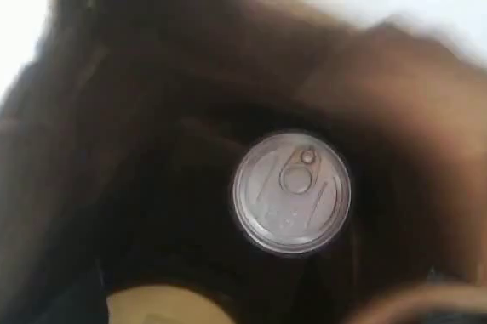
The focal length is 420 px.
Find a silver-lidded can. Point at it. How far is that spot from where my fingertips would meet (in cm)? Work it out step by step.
Where the fingertips would meet: pixel (267, 296), depth ≈ 12.0 cm
Silver-lidded can: pixel (292, 184), depth ≈ 24.1 cm
Ahead = object depth - fingertip depth = 24.1 - 12.0 = 12.1 cm
Right of the fingertips ≈ 1.6 cm
Down from the fingertips ≈ -3.2 cm
Total distance = √(ahead² + right² + down²) = √(12.1² + 1.6² + (-3.2)²) = 12.6 cm
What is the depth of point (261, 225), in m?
0.24
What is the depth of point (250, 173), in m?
0.24
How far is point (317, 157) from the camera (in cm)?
24.4
